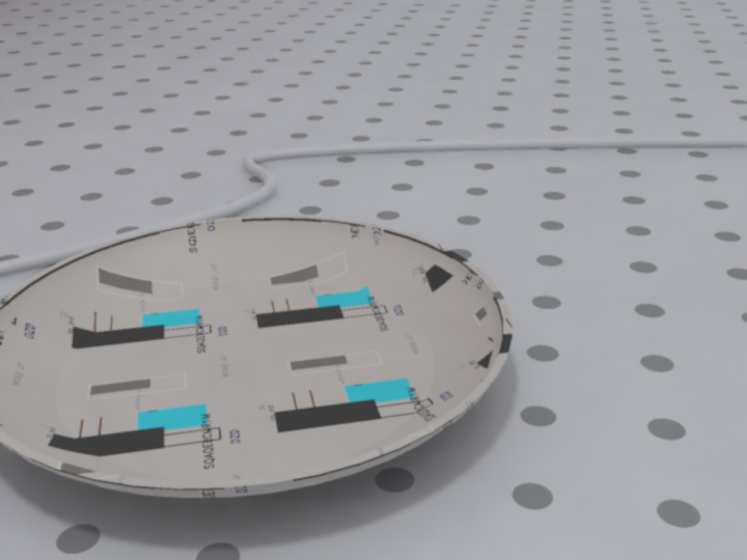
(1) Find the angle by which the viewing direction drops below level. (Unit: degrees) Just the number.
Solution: 26
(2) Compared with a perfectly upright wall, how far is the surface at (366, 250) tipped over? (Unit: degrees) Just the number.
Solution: 50
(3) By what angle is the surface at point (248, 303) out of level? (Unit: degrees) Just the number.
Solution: 0
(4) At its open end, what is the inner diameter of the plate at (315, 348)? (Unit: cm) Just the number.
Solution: 14.9
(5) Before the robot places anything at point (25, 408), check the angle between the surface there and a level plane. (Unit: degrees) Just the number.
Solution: 33
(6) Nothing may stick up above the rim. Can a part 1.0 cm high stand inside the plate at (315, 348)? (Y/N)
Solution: Y
